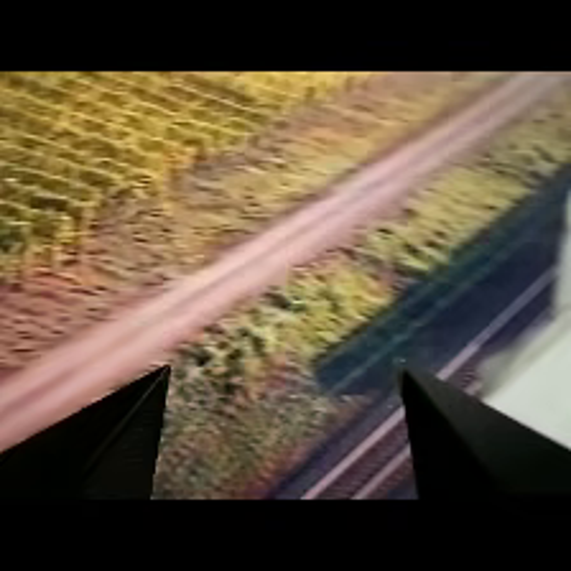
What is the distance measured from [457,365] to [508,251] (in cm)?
7.2

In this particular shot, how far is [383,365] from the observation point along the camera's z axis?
0.35 metres

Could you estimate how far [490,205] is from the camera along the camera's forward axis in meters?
0.35

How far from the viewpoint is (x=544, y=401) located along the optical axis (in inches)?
14.27

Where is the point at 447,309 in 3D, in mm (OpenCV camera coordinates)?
(104, 8, 352)

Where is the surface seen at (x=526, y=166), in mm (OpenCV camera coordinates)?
(148, -73, 347)

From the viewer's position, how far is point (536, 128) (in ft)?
1.14

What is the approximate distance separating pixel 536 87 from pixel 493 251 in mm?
94

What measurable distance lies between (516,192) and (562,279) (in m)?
0.06

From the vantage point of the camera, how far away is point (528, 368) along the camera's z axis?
0.36 metres

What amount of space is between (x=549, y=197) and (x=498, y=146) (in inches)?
1.65

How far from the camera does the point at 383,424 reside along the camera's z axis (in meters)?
0.35

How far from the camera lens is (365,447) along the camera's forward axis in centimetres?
35.5

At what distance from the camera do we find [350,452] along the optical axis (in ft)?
1.16

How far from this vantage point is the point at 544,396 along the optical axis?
36.2 centimetres

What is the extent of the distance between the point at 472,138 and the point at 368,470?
19.9cm

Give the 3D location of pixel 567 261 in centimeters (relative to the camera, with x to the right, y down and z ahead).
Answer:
(17.4, -2.0, 35.4)
